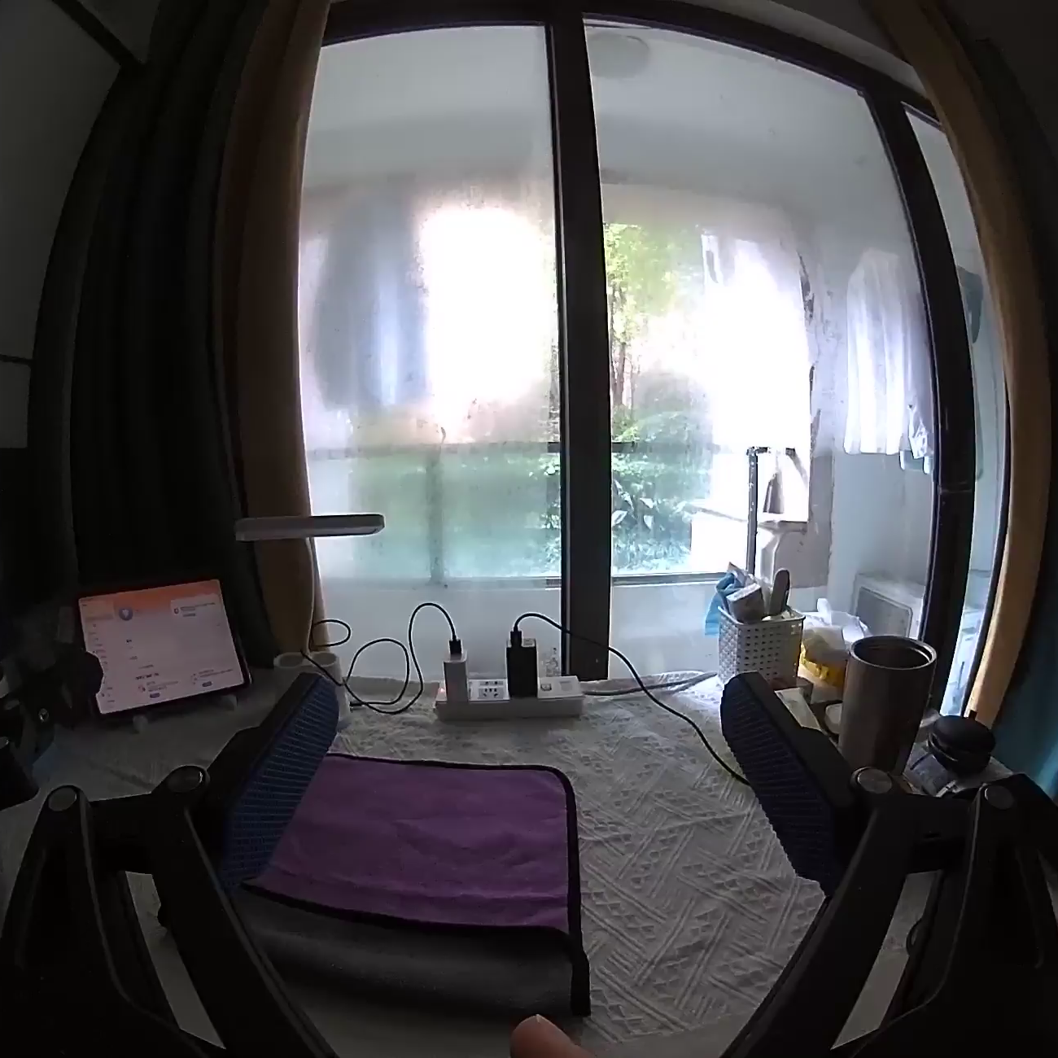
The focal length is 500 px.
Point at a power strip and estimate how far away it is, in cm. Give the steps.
Location: (560, 696)
Endpoints: (436, 701), (582, 696)
Size in pixels = √((582 - 436)² + (701 - 696)²) = 146 px
Physical size ≈ 18.6 cm
Depth = focal length · physical size / size in pixels = 500 · 18.6 / 146 = 63.7 cm
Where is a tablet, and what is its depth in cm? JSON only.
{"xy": [162, 644], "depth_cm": 53.4}
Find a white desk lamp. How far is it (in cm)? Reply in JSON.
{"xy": [293, 526], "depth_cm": 44.5}
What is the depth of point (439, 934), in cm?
26.1
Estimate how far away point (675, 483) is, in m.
0.799
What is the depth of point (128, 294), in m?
0.523
